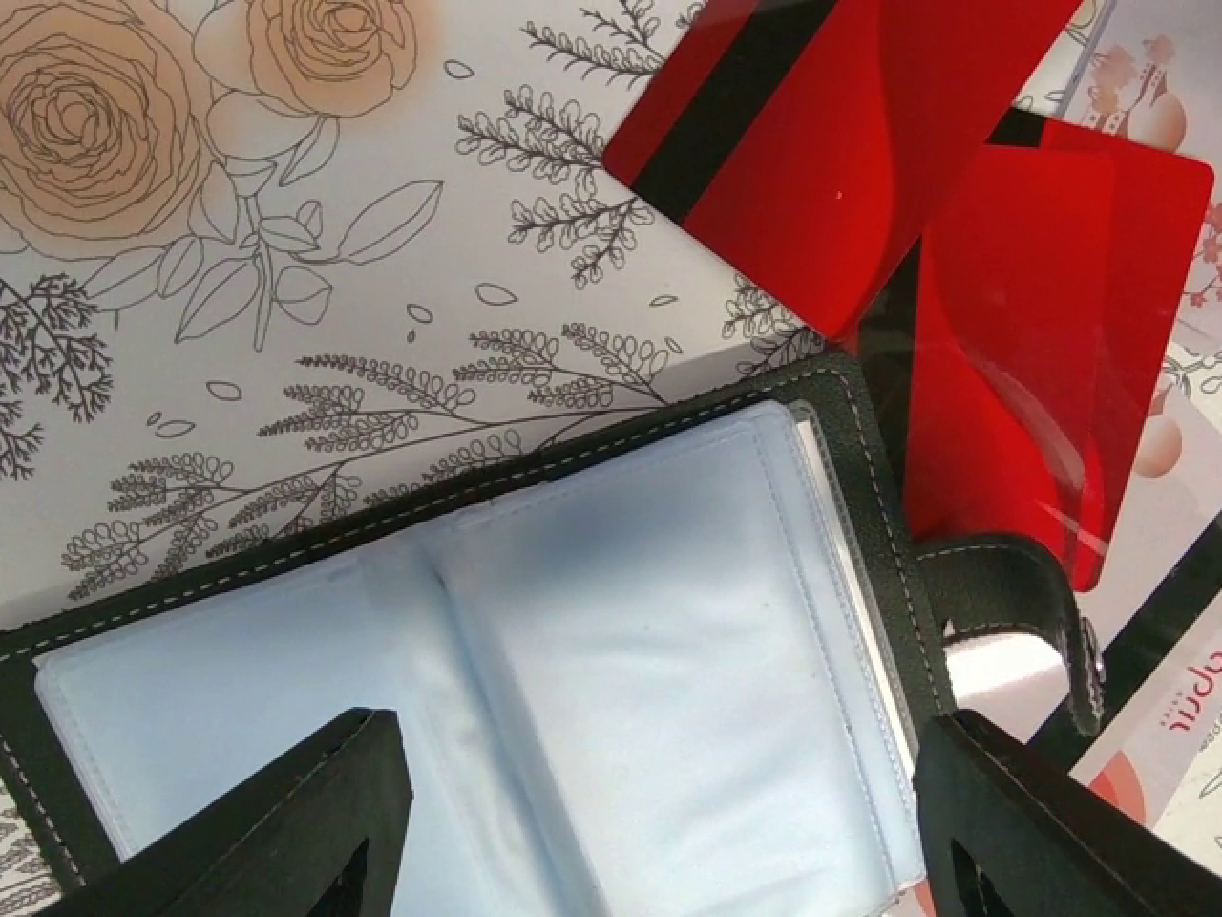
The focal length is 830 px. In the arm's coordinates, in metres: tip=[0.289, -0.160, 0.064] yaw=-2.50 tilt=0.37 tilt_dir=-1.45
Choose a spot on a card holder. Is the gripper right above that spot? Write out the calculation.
Card holder: pixel (632, 619)
Where the gripper would land: (615, 631)
Error right in the picture ≈ 0.003 m
Error up in the picture ≈ 0.002 m
Picture right, in the arm's axes = (cos(yaw), sin(yaw)) = (cos(-2.50), sin(-2.50)) = (-0.801, -0.598)
Picture up, in the arm's axes = (-sin(yaw), cos(yaw)) = (0.598, -0.801)
Move = error right × picture right + error up × picture up = 0.003 × (-0.801, -0.598) + 0.002 × (0.598, -0.801) = (-0.001, -0.003) m
New position = tip + move = (0.289, -0.160) + (-0.001, -0.003) = (0.288, -0.163) m
Distance to move = √((-0.001)² + (-0.003)²) = 0.003 m
Lined up (within 0.02 m)? 0.003 < 0.02, so yes
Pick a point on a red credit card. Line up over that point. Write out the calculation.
Red credit card: pixel (797, 142)
Where the gripper would land: (615, 631)
Error right in the picture ≈ 0.035 m
Error up in the picture ≈ 0.082 m
Picture right, in the arm's axes = (cos(yaw), sin(yaw)) = (cos(-2.50), sin(-2.50)) = (-0.801, -0.598)
Picture up, in the arm's axes = (-sin(yaw), cos(yaw)) = (0.598, -0.801)
Move = error right × picture right + error up × picture up = 0.035 × (-0.801, -0.598) + 0.082 × (0.598, -0.801) = (0.021, -0.087) m
New position = tip + move = (0.289, -0.160) + (0.021, -0.087) = (0.310, -0.247) m
Distance to move = √(0.021² + (-0.087)²) = 0.089 m
Already lined up (within 0.02 m)? 0.089 ≥ 0.02, so no
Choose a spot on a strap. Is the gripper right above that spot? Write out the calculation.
Strap: pixel (993, 577)
Where the gripper would land: (615, 631)
Error right in the picture ≈ 0.072 m
Error up in the picture ≈ 0.004 m
Picture right, in the arm's axes = (cos(yaw), sin(yaw)) = (cos(-2.50), sin(-2.50)) = (-0.801, -0.598)
Picture up, in the arm's axes = (-sin(yaw), cos(yaw)) = (0.598, -0.801)
Move = error right × picture right + error up × picture up = 0.072 × (-0.801, -0.598) + 0.004 × (0.598, -0.801) = (-0.055, -0.046) m
New position = tip + move = (0.289, -0.160) + (-0.055, -0.046) = (0.234, -0.206) m
Distance to move = √((-0.055)² + (-0.046)²) = 0.072 m
Lined up (within 0.02 m)? 0.072 ≥ 0.02, so no
